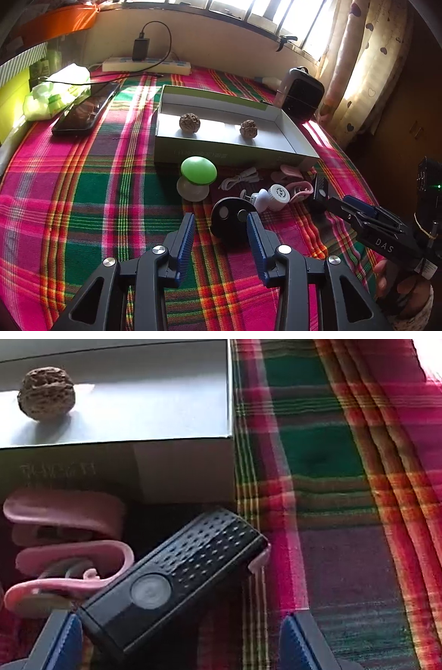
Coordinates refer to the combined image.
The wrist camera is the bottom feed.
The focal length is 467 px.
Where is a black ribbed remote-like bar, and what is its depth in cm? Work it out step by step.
Location: (175, 578)
Edge pixels: (92, 639), (249, 524)
Size in the image = √((249 - 92)² + (639 - 524)²) = 195 px
Actual size ≈ 6.5 cm
Distance = focal length × actual size / size in the image = 467 × 6.5 / 195 = 15.6 cm
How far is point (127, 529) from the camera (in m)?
0.192
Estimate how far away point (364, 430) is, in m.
0.219
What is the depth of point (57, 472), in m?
0.188
